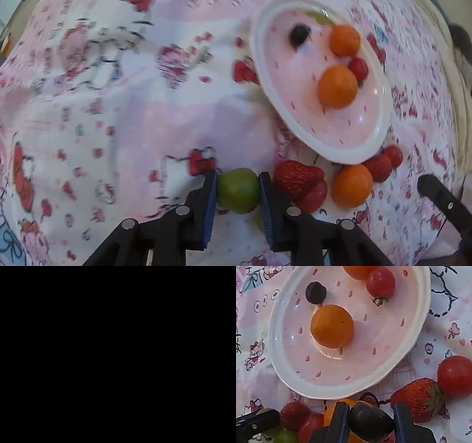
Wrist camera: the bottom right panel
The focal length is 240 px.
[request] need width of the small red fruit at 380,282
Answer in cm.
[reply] Around 3.0 centimetres, I'd say.
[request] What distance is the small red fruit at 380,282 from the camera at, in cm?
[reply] Around 22.9 centimetres.
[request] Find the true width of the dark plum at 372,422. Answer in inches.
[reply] Around 0.9 inches, I'd say.
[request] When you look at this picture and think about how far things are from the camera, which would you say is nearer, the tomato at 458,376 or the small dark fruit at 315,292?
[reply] The tomato is closer to the camera.
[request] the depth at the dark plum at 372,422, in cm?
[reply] Depth: 11.2 centimetres.
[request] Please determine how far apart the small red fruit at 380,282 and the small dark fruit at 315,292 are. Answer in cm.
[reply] About 8.9 centimetres apart.
